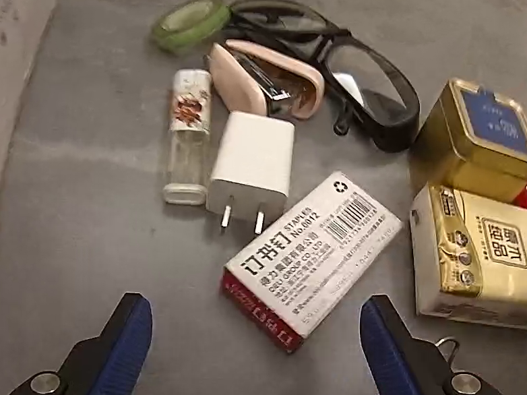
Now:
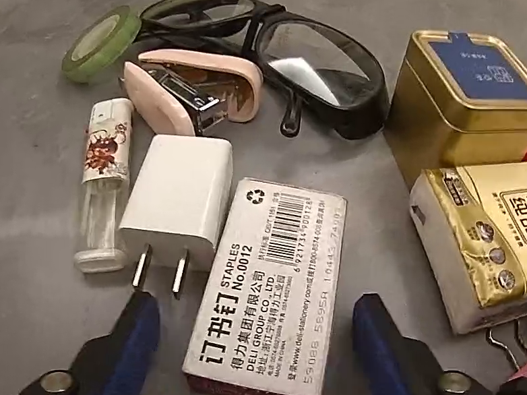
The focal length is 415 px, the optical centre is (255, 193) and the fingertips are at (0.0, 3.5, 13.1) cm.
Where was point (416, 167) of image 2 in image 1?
[423, 181]
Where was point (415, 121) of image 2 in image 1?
[433, 148]
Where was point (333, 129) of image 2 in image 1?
[372, 139]
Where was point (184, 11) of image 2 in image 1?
[264, 12]
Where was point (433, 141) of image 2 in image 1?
[442, 166]
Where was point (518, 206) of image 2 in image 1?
[494, 232]
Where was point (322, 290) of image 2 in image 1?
[350, 270]
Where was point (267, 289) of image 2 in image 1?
[313, 248]
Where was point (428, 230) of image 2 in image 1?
[419, 229]
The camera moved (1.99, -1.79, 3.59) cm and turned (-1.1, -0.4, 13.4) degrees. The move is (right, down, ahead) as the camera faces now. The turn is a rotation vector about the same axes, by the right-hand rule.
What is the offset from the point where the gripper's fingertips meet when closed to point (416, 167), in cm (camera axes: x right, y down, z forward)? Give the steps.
Match in image 1: (423, 181)
Lens distortion: small
Corrected for the turn = (423, 181) rotated by (1.1, 0.4, -13.4) degrees = (418, 134)
Disparity in y = 134 − 167 = -33 px
Pixels from centre = 134 − 193 = -59 px
Depth = (focal length × move down − pixels from centre × move ahead) ÷ disparity = (415 × (-1.79) − (-59) × 3.59) ÷ (-33) = (-742.85 − (-211.81)) ÷ (-33) = -531.04 ÷ (-33) = 16.1 cm
Right of the camera ≈ 6.6 cm
Down from the camera ≈ -1.1 cm
Offset = (right, down, depth) − fingertips = (6.6, -1.1, 16.1) − (0.0, 3.5, 13.1) = (6.6, -4.6, 3.0) cm
Between the fingers? no
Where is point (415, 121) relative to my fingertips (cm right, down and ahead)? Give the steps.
Match in image 1: (433, 148)
Lens distortion: too large to triangulate
Depth ≈ 14.8 cm
Right of the camera ≈ 6.1 cm
Down from the camera ≈ -2.7 cm
Offset = (right, down, depth) − fingertips = (6.1, -2.7, 14.8) − (0.0, 3.5, 13.1) = (6.1, -6.2, 1.7) cm
Between the fingers? no
